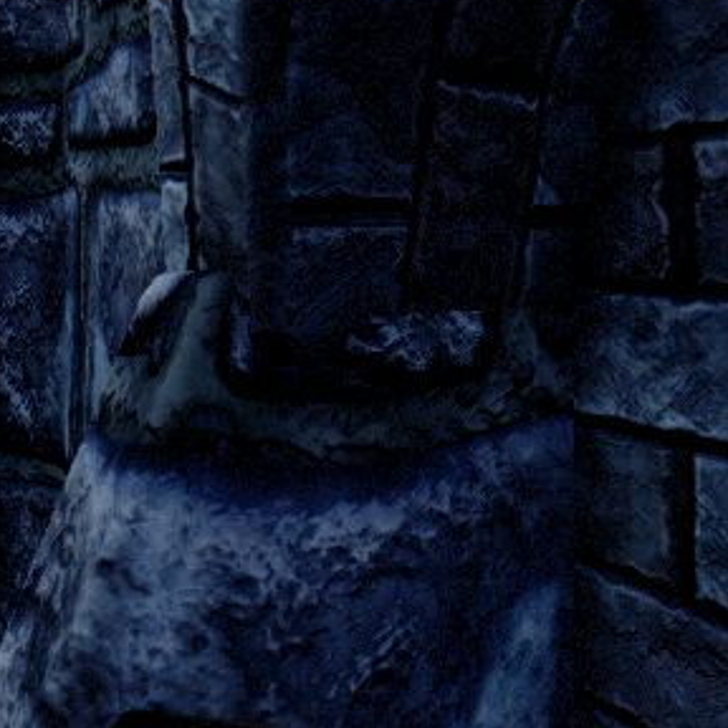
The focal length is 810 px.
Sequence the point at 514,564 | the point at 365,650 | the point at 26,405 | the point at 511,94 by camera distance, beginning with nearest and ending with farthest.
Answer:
the point at 511,94, the point at 365,650, the point at 514,564, the point at 26,405

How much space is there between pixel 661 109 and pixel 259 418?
590 millimetres

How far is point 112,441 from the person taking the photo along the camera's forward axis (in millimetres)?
984

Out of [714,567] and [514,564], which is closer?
[714,567]

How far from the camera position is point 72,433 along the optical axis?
1890 millimetres

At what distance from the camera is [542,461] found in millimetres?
1084

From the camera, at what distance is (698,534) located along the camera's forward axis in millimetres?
941

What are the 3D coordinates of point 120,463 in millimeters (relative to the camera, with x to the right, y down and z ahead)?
(-245, 97, 942)

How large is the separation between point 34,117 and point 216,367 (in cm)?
132

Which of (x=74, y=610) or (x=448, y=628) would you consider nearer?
(x=74, y=610)

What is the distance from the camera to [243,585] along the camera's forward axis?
0.91 metres

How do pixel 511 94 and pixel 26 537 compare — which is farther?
pixel 26 537

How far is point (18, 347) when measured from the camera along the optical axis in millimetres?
2048

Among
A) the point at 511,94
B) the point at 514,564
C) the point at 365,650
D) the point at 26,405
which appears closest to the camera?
the point at 511,94

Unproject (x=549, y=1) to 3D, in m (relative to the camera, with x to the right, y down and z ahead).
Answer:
(0.21, -0.42, 0.86)

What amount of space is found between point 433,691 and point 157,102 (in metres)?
0.79

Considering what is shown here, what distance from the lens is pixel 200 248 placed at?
0.98 meters

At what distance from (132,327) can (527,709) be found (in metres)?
0.70

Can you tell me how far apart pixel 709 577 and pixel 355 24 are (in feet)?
2.42

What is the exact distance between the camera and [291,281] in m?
0.87

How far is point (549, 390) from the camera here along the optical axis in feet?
3.53

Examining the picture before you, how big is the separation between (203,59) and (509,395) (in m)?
0.54

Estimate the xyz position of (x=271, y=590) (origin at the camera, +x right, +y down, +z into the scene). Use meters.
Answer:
(-0.08, 0.23, 0.92)
